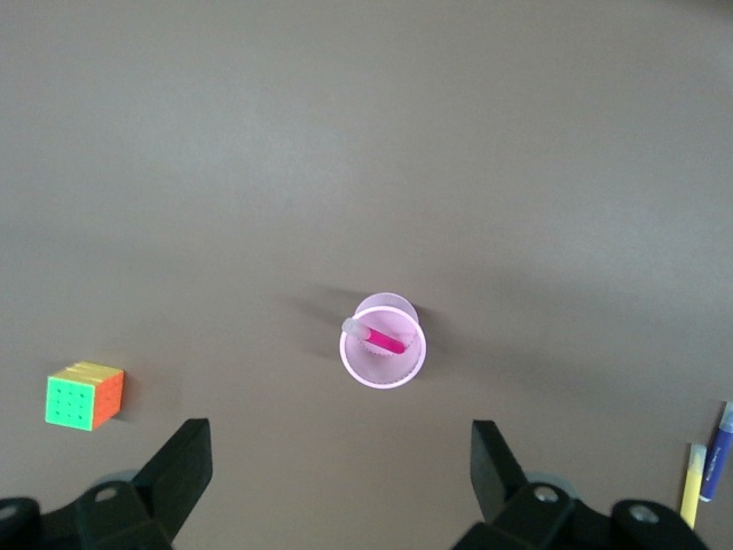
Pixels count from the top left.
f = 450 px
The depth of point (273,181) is 543 mm.
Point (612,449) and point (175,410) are 576 mm apart.
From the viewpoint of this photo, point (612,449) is 567 mm away.
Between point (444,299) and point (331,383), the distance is 182 mm.
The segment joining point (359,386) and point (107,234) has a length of 378 mm.
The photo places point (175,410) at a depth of 593 mm.
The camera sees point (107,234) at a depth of 564 mm.
